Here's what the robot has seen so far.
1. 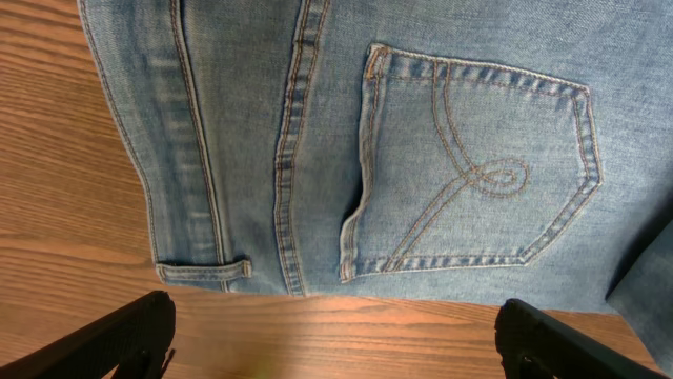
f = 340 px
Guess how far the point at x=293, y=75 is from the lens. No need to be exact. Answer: 7 inches
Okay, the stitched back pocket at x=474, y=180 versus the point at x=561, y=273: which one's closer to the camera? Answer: the stitched back pocket at x=474, y=180
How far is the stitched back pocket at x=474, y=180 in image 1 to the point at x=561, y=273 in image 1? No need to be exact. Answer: 4 inches
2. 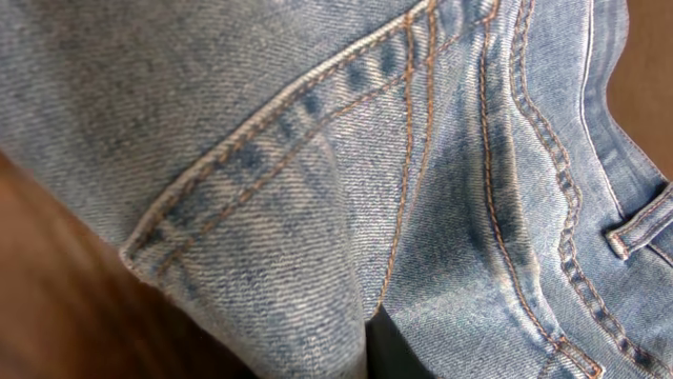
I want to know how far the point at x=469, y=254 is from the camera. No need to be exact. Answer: 4 inches
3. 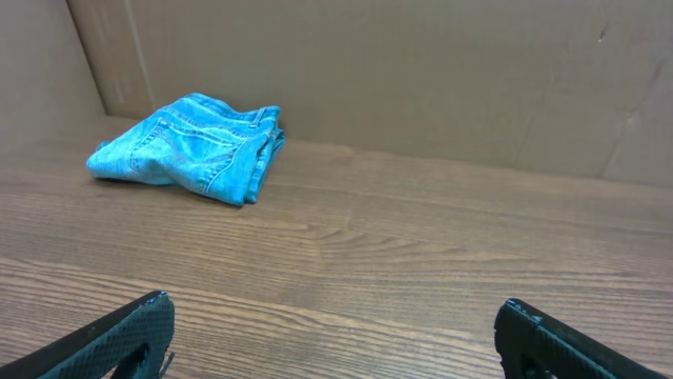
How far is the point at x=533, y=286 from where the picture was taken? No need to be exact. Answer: 14 inches
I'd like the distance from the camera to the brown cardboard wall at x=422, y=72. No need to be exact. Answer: 21 inches
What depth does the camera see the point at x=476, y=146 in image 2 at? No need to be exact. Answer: 4 inches
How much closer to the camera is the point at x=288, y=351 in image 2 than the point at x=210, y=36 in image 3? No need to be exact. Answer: 19 inches
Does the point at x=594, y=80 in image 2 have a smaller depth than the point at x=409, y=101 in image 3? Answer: yes
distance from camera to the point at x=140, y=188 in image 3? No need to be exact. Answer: 18 inches
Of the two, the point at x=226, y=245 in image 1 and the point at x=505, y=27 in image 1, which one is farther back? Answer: the point at x=226, y=245 in image 1
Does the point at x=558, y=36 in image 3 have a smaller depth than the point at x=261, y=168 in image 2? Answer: no
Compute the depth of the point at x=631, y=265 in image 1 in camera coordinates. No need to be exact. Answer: 9 inches
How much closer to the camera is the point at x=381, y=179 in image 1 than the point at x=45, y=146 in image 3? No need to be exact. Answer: 13 inches
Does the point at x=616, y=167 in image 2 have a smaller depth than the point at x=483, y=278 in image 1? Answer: yes
